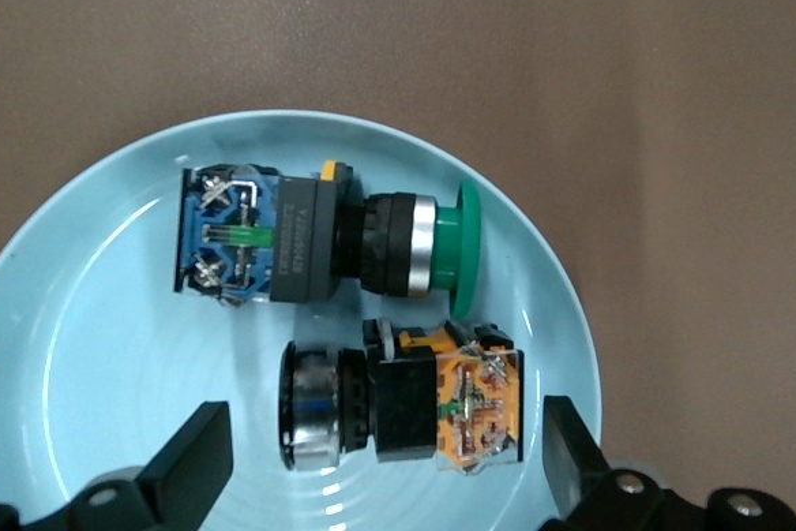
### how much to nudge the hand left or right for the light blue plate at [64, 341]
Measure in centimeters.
left by 9.9 cm

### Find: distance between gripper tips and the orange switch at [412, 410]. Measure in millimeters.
25 mm

